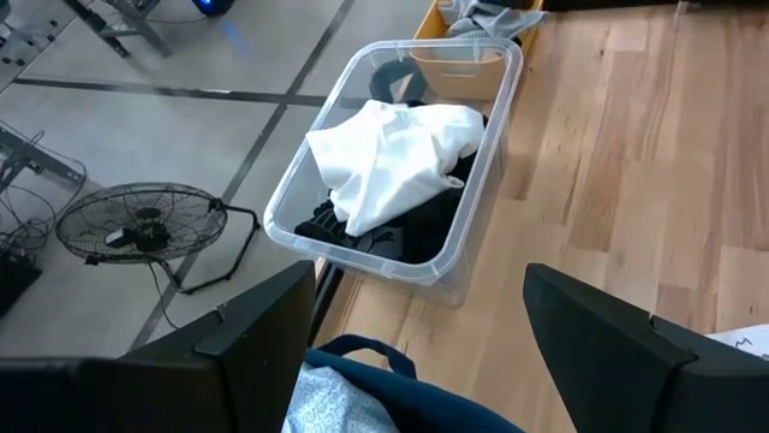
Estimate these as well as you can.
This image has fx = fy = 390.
<question>Question for the scene: gripper goes 0.08 meters ahead in its facing direction — is the pale blue cloth located at (343, 403) still beyond it?</question>
<answer>yep</answer>
<question>For the white cloth located at (391, 158), what's the left/right correction for the gripper?</question>
<answer>left 0.007 meters</answer>
<question>left/right distance from the fingertips to the pale blue cloth located at (343, 403)</question>
<answer>left 0.042 meters</answer>
<question>What's the approach distance from the fingertips to the white cloth located at (391, 158)?</question>
<answer>0.250 meters</answer>
